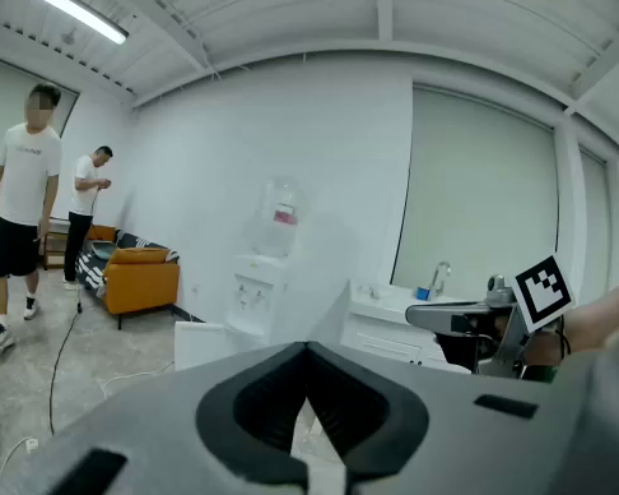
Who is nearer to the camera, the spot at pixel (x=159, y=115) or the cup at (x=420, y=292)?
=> the cup at (x=420, y=292)
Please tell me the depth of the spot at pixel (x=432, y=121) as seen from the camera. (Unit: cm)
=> ~127.9 centimetres
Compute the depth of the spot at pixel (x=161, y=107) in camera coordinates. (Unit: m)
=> ~2.027 metres
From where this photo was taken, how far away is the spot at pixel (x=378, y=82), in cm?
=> ~124.6 centimetres
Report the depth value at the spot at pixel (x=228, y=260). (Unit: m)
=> ~1.517 metres
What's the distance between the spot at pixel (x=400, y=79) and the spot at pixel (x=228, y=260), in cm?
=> ~208.0 centimetres
